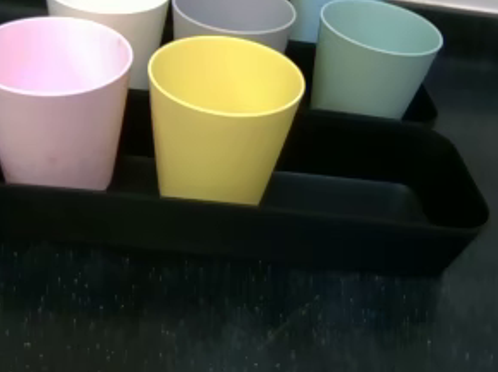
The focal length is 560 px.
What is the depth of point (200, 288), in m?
0.27
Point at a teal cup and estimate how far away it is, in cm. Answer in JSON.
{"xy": [370, 30], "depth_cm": 37.8}
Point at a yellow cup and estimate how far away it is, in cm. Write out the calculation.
Pixel: (227, 84)
Edge pixels: (214, 199), (230, 38)
Size in pixels = sqrt((230 - 214)^2 + (199 - 38)^2) = 162 px
True size ≈ 8.5 cm
Depth = focal length * true size / size in pixels = 560 * 8.5 / 162 = 29.4 cm
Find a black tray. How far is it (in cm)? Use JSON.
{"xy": [373, 204], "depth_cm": 33.4}
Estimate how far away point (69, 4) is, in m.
0.35
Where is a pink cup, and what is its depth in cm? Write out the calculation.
Pixel: (48, 60)
Edge pixels: (40, 183), (53, 17)
Size in pixels = sqrt((53 - 40)^2 + (183 - 17)^2) = 167 px
True size ≈ 8.7 cm
Depth = focal length * true size / size in pixels = 560 * 8.7 / 167 = 29.2 cm
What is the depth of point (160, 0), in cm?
35.6
